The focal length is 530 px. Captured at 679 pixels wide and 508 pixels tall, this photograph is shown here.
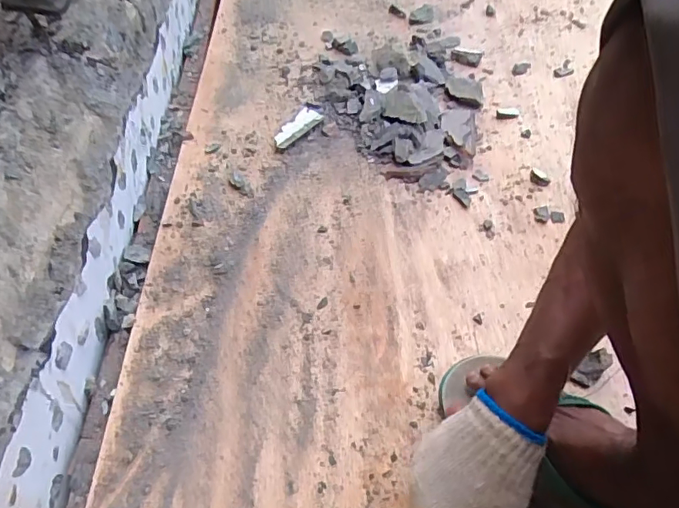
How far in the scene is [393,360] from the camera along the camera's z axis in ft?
1.925

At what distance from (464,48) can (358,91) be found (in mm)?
258

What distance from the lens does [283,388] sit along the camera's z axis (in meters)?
0.559

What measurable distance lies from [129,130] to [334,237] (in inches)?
11.52

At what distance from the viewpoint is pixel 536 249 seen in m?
0.696

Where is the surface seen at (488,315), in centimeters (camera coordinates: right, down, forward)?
(17.8, 7.4, 63.1)

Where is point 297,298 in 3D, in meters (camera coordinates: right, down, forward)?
(-0.050, 0.054, 0.629)

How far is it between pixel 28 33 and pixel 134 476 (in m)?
0.516

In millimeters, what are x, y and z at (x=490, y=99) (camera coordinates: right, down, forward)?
(252, -257, 897)

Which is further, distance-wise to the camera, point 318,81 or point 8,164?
point 318,81

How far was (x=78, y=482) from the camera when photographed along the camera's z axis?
487 mm

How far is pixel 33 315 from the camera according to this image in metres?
0.469

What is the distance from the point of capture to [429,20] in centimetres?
103.6

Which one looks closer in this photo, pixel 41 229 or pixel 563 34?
pixel 41 229

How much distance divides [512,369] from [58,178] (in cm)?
48.4

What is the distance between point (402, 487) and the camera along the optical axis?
1.649ft

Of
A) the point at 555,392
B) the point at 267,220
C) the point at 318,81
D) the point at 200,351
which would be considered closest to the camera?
the point at 555,392

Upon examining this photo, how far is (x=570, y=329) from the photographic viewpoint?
414 millimetres

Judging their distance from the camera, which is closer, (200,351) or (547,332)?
(547,332)

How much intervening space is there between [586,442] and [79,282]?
51.1cm

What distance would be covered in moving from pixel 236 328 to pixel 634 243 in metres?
0.449

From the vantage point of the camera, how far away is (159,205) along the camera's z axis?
0.705 metres

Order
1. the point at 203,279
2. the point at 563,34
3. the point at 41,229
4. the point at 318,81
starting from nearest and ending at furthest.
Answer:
the point at 41,229
the point at 203,279
the point at 318,81
the point at 563,34
